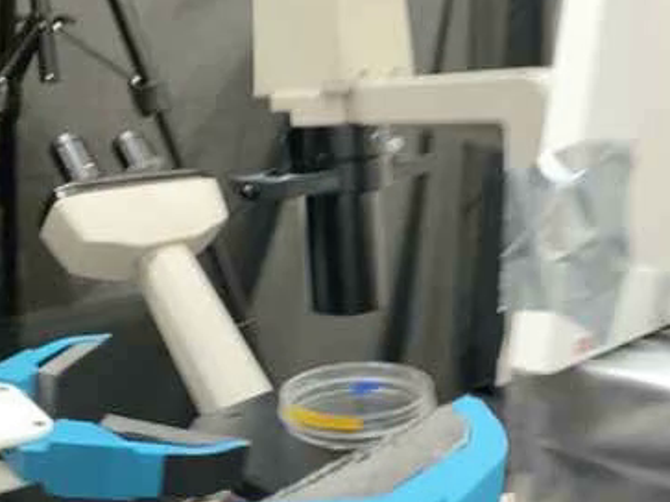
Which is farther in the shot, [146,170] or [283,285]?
[283,285]

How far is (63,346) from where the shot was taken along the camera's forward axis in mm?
525

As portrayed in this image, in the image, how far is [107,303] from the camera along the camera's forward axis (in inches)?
39.57

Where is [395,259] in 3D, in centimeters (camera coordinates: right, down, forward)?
(9.4, 1.3, 123.5)

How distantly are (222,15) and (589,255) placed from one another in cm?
70.6

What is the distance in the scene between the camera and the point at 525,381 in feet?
1.16

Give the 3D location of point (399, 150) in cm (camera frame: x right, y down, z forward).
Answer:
(3.8, -5.9, 47.7)

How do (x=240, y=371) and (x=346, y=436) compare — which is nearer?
(x=346, y=436)

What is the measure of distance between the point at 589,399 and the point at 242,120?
71.4 cm

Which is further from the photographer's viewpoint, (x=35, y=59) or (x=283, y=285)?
(x=283, y=285)

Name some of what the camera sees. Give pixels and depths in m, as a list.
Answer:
- microscope (333,28): 0.409 m

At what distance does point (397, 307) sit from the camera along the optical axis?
49.47 inches

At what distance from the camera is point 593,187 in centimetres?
32.5

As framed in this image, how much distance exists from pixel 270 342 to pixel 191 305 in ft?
1.85

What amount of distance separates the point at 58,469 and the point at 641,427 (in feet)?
0.85

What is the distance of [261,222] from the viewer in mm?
1101

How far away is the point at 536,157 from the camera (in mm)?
341

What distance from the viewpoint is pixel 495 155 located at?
1.26m
